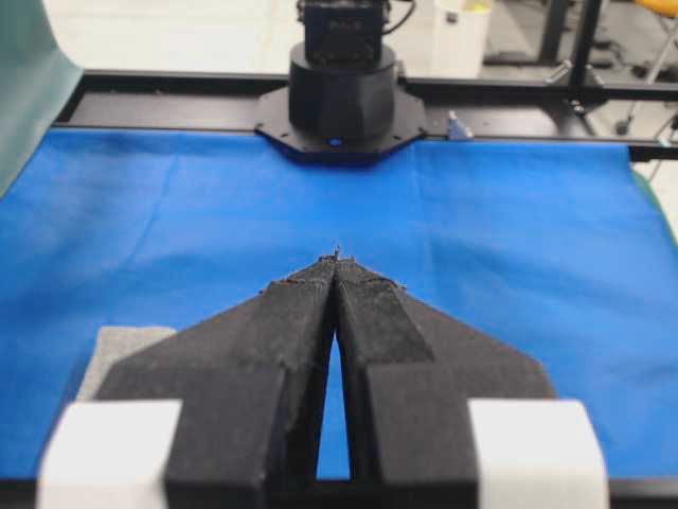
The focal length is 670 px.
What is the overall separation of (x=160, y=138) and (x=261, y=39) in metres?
2.62

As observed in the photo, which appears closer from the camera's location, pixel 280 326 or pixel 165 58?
pixel 280 326

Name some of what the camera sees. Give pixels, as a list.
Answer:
- sponge (122, 351)

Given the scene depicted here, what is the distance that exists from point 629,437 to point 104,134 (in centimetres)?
64.6

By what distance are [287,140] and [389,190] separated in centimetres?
13.4

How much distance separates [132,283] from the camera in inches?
22.74

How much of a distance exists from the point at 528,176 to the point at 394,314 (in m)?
0.66

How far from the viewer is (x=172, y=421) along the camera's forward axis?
0.08m

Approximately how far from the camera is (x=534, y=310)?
55.2cm

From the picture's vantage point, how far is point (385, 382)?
91mm

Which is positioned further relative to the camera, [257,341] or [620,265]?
[620,265]

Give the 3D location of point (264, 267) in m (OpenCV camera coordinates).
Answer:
(-0.056, 0.016, 0.597)

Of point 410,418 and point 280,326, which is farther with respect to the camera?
point 280,326

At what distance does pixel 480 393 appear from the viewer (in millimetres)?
88

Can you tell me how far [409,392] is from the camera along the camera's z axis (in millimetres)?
90

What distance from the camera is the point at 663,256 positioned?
24.32 inches

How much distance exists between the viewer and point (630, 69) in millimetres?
3004

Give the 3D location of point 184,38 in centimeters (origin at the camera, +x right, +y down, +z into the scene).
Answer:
(-68.9, -102.1, 325.7)
